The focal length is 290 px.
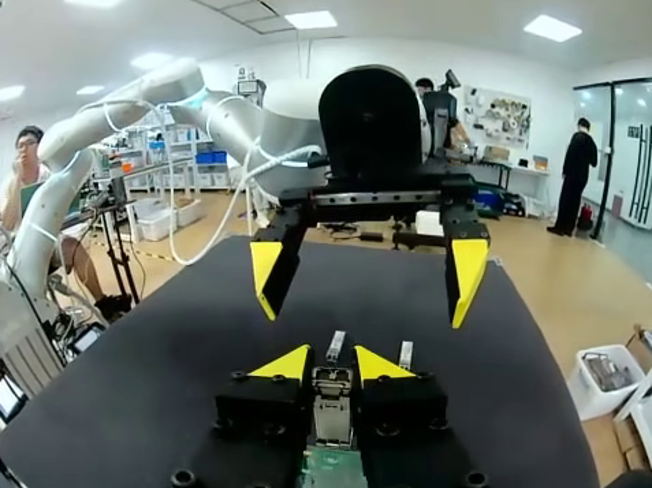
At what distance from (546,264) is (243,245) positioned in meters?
2.637

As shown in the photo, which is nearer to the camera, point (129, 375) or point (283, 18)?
point (129, 375)

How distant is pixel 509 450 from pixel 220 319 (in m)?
0.425

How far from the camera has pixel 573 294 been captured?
1618 millimetres

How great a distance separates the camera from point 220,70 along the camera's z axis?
157.67 inches

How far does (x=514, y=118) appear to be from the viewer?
3.280 metres

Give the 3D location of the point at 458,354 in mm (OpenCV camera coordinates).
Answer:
(177, 150, 338)

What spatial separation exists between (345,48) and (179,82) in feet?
13.128

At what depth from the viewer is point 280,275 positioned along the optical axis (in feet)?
0.509

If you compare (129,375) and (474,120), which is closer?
(129,375)

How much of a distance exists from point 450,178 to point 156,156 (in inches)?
159.55

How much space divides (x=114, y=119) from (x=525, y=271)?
269.1 centimetres

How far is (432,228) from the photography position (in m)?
2.318

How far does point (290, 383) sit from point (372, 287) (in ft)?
1.441

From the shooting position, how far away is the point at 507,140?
11.288ft

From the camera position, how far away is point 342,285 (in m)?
0.516

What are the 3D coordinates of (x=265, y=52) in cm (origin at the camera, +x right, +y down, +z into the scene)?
(-99.5, -303.0, 377.8)

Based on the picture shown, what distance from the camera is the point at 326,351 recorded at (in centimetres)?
35.9

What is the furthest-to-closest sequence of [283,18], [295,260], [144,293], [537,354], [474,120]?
[474,120] → [283,18] → [144,293] → [537,354] → [295,260]

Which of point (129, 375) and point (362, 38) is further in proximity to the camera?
point (362, 38)

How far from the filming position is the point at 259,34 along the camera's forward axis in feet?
10.828

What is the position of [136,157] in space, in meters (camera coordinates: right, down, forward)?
(-3.109, -1.389, 3.804)

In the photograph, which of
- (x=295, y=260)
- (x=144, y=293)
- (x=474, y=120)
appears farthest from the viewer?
(x=474, y=120)
